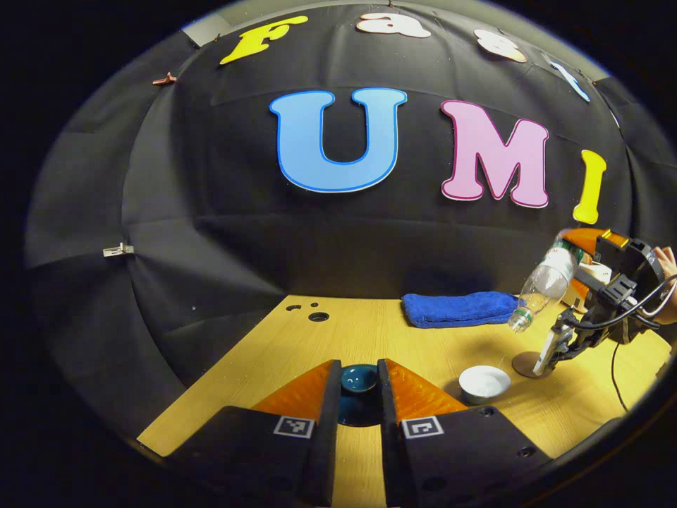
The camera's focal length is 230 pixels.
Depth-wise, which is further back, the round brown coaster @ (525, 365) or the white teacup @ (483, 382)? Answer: the round brown coaster
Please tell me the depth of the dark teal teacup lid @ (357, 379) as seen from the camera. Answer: 11 centimeters
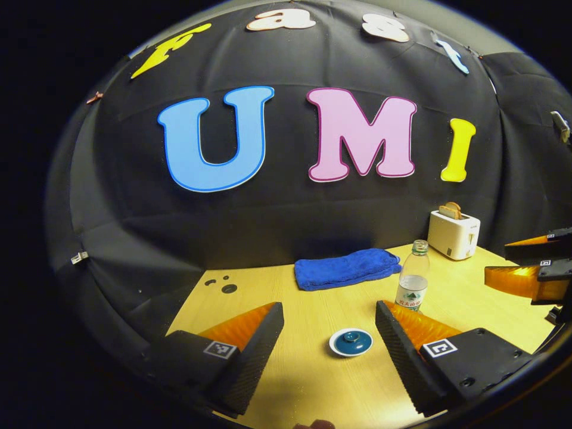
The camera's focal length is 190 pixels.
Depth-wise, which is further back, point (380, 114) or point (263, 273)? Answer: point (263, 273)
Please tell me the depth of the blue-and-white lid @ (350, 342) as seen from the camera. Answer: 24 centimeters
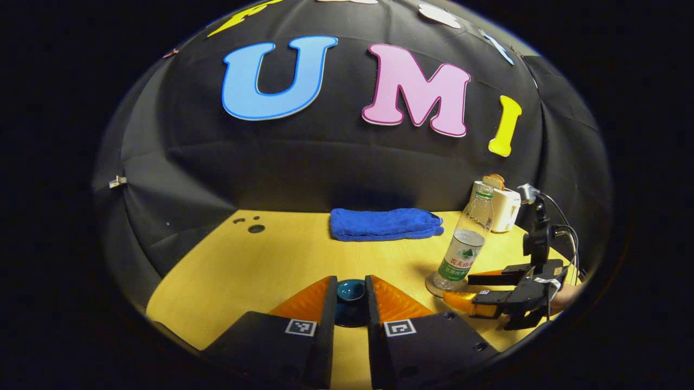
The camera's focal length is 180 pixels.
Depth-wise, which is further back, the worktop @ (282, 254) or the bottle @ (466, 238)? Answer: the worktop
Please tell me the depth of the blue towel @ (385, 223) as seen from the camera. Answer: 51 centimeters
